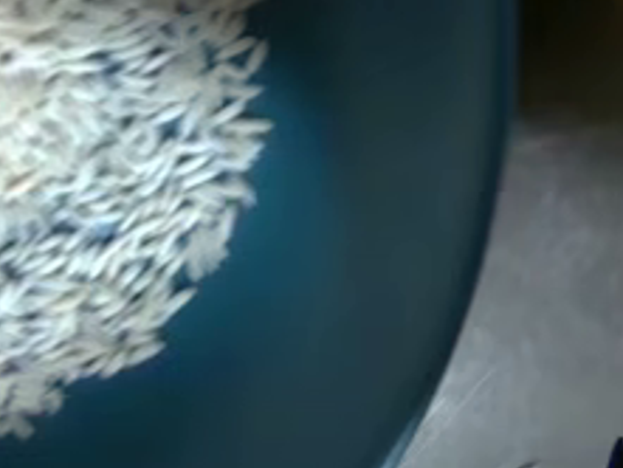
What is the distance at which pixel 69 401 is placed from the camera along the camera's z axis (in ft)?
0.505

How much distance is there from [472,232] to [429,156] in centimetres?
1.2

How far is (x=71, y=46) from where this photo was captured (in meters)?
0.133

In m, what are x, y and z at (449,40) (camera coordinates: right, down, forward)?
(0.014, -0.020, 0.098)

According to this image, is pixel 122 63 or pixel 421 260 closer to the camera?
pixel 421 260

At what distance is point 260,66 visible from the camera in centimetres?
13.3

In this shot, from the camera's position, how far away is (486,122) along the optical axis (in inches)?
3.69

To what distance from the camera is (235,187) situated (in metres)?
0.141

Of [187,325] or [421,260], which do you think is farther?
[187,325]

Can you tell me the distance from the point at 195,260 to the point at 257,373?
0.071 ft

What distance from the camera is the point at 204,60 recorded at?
0.440ft

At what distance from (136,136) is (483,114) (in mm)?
63

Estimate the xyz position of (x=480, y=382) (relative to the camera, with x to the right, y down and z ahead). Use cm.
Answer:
(2.7, 2.4, 16.0)

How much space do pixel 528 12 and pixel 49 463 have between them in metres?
0.106

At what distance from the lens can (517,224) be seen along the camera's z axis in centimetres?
15.0

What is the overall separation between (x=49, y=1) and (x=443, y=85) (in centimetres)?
6.4

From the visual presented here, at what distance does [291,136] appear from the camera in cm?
13.3

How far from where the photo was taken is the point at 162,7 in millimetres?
131

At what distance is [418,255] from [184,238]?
51mm

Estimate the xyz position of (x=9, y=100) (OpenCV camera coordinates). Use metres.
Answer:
(-0.047, -0.021, 0.136)
